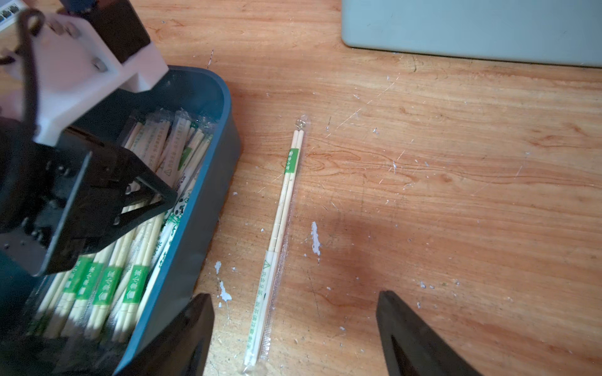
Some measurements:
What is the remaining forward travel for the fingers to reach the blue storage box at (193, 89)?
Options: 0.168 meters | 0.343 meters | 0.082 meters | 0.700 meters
0.168 meters
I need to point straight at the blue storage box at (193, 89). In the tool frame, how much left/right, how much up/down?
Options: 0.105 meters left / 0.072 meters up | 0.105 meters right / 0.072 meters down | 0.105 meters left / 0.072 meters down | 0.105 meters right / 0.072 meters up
0.105 meters left / 0.072 meters up
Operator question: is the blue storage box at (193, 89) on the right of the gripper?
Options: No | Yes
No
